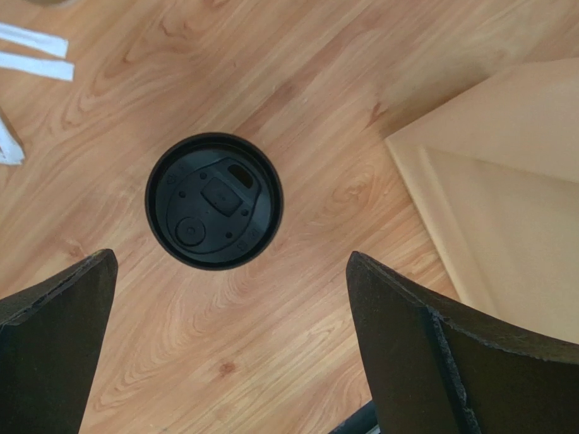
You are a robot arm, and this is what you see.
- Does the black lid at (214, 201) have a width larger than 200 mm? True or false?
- False.
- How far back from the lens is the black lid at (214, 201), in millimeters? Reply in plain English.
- 257 mm.
